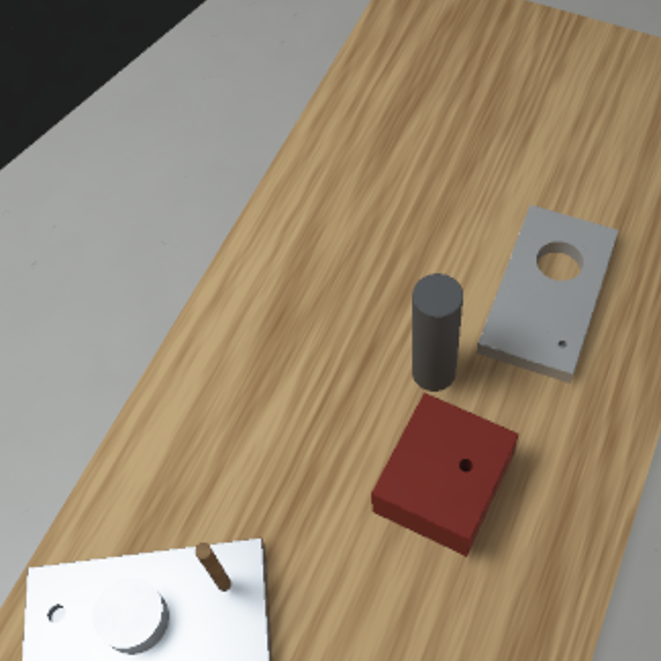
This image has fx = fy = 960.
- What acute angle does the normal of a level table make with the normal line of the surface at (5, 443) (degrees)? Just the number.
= 0
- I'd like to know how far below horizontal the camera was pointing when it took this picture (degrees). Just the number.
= 61
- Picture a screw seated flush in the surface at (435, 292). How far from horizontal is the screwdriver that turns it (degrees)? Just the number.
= 90
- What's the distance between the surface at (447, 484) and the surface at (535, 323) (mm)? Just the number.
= 113
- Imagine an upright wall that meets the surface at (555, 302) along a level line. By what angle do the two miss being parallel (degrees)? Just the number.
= 90
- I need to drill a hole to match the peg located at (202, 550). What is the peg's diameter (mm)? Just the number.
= 7
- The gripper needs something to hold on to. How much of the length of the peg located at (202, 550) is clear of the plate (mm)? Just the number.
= 56
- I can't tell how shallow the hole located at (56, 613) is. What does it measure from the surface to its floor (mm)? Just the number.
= 7
